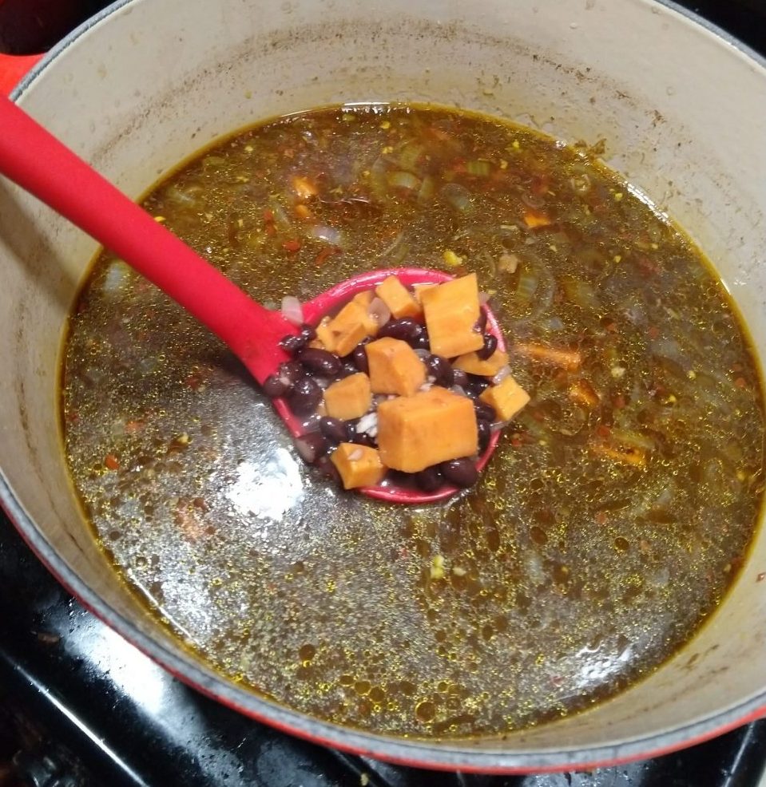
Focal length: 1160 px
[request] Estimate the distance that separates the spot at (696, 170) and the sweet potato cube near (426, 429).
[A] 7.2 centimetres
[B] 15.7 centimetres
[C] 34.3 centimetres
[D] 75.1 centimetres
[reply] [B] 15.7 centimetres
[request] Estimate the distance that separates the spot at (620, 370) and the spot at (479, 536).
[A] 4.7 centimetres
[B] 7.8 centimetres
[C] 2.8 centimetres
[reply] [B] 7.8 centimetres
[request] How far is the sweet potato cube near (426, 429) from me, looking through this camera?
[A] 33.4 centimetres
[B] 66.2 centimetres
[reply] [A] 33.4 centimetres
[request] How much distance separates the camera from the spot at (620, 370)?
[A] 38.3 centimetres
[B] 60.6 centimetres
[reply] [A] 38.3 centimetres
